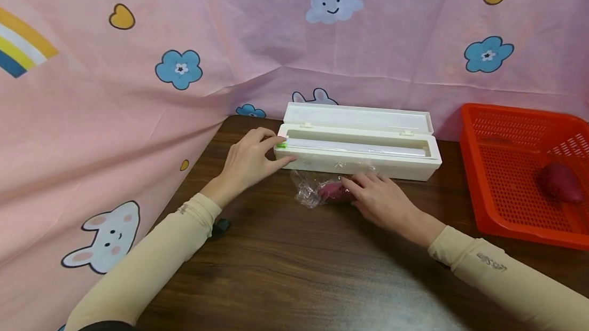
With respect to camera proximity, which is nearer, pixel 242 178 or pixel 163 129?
pixel 242 178

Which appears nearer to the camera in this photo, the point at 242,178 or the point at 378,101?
the point at 242,178

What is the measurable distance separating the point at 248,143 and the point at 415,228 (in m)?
0.307

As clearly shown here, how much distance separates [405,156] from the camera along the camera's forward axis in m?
0.510

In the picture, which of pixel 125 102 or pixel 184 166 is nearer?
pixel 125 102

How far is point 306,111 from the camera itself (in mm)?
595

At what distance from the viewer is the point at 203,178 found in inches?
23.62

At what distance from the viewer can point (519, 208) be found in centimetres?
48.7

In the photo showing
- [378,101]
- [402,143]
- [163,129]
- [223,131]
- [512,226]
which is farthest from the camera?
[223,131]

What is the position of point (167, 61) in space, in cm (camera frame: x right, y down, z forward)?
(-21.3, -19.5, 44.9)

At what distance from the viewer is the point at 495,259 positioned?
31.2 cm

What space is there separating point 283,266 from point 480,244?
307mm

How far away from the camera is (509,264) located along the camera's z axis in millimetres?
305

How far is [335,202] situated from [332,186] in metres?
0.036

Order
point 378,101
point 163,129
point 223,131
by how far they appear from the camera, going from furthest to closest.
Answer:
point 223,131, point 378,101, point 163,129

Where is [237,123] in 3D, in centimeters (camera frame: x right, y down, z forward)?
(-15.6, -13.0, 72.1)

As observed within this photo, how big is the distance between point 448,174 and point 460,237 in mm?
260

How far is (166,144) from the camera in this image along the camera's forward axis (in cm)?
51.8

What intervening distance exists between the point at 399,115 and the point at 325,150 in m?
0.215

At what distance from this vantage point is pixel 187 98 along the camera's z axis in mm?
516

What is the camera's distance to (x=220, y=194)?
0.439 metres

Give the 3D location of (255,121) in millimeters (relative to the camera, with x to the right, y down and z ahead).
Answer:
(-109, -137, 728)

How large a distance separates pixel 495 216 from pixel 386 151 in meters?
0.226
